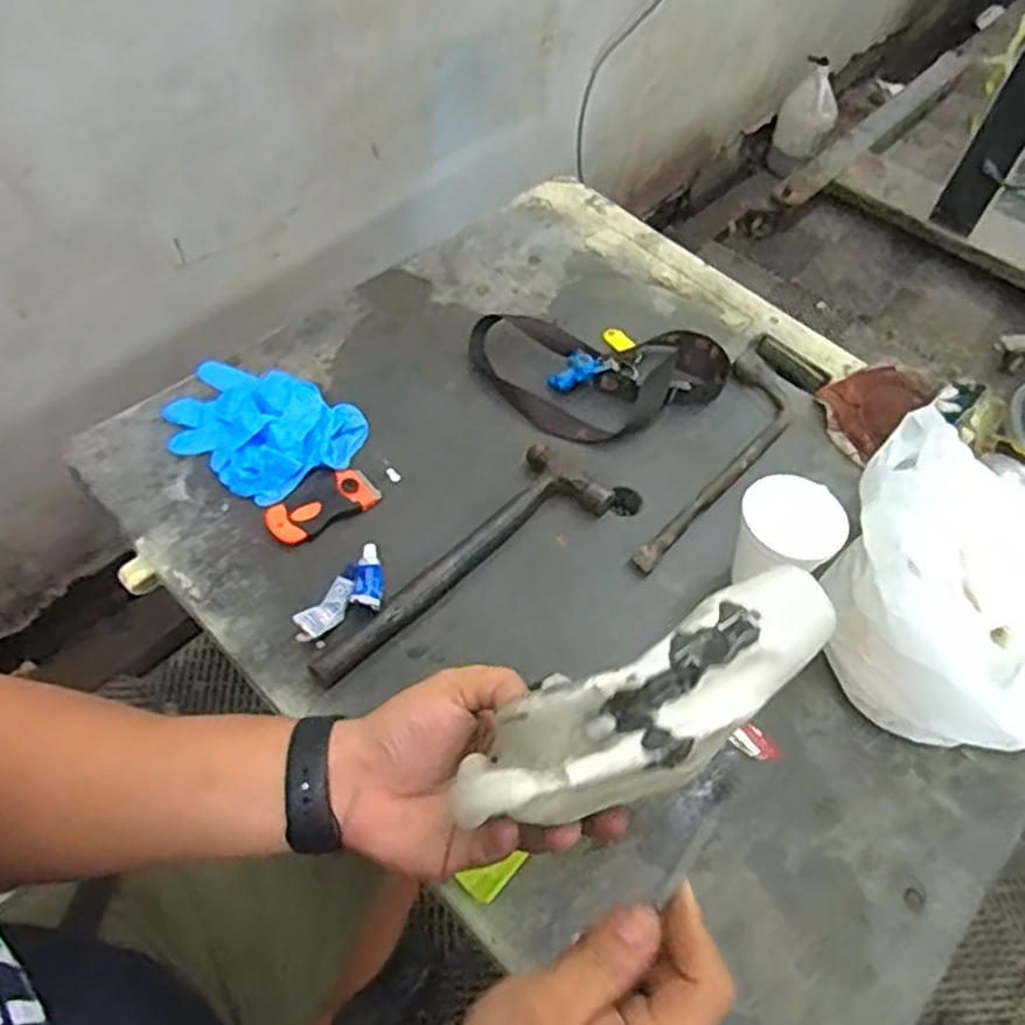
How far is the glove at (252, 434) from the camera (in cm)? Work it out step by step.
Opposite edges: (195, 371), (354, 457)
Actual size ≈ 16.3 cm
Apparent size = √((354 - 195)² + (457 - 371)²) = 181 px
Focal length ≈ 820 px
Distance = focal length · actual size / apparent size = 820 · 16.3 / 181 = 73.8 cm
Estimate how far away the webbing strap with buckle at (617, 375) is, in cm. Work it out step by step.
Opposite edges: (468, 358), (725, 383)
Actual size ≈ 25.6 cm
Apparent size = √((725 - 468)² + (383 - 358)²) = 258 px
Distance = focal length · actual size / apparent size = 820 · 25.6 / 258 = 81.4 cm
